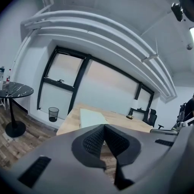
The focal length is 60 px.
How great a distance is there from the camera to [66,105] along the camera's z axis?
1.255 meters

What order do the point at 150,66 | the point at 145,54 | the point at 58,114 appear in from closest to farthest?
the point at 145,54
the point at 150,66
the point at 58,114

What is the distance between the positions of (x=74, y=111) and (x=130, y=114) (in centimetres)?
93.9

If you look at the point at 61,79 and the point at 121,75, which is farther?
the point at 121,75

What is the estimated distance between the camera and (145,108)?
161.0 cm

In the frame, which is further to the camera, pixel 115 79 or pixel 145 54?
pixel 115 79

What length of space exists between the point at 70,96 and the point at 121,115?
3.712 feet

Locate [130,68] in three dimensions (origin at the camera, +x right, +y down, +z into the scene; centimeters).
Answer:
(73.8, -63.4, 105.8)

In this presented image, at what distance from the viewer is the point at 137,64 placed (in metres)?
1.024

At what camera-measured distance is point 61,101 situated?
1227 mm

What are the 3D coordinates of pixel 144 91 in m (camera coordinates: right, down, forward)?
(1.536, -0.196, 1.506)

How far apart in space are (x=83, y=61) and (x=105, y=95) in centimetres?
92.1

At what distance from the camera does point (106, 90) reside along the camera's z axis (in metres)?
1.344

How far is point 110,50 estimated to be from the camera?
935mm

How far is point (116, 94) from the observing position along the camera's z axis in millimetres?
1392

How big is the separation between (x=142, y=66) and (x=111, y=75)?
798mm

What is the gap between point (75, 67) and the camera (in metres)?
1.177
